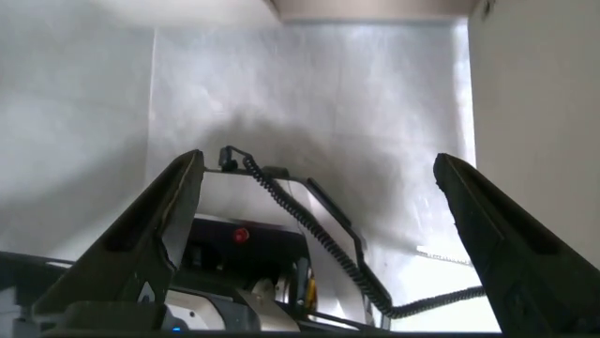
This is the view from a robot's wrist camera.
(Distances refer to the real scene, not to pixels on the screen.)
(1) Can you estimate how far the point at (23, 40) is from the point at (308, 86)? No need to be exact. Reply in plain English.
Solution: Best guess: 59 centimeters.
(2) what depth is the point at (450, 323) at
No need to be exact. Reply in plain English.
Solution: I'd say 75 centimeters.
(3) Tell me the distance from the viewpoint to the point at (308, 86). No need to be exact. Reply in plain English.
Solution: Roughly 80 centimeters from the viewpoint.
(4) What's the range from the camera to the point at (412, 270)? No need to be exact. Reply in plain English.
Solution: 77 centimeters, roughly.
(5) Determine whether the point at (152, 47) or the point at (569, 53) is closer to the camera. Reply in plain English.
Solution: The point at (569, 53) is nearer.
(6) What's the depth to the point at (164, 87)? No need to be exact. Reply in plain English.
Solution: Approximately 90 centimeters.
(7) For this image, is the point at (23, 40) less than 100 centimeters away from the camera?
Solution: yes
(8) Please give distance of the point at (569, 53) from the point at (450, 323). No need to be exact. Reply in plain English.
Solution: Around 69 centimeters, point to point.
